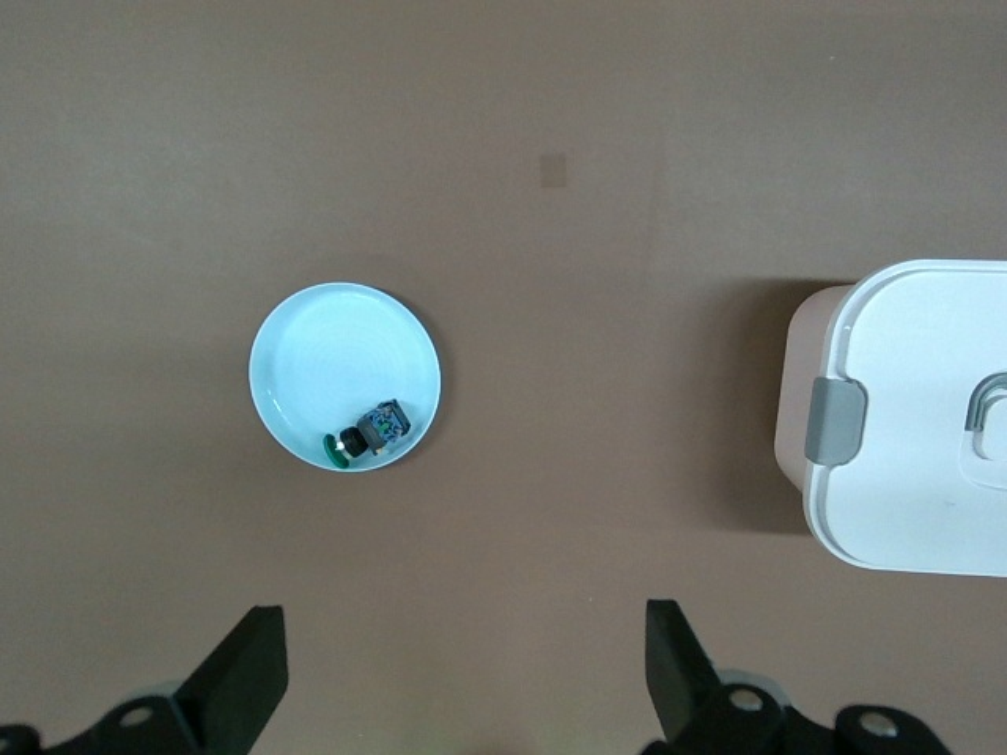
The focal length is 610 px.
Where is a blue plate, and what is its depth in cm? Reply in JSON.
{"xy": [315, 360], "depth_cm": 59.7}
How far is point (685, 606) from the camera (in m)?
0.640
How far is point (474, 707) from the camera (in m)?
0.669
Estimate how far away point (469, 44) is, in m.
0.544
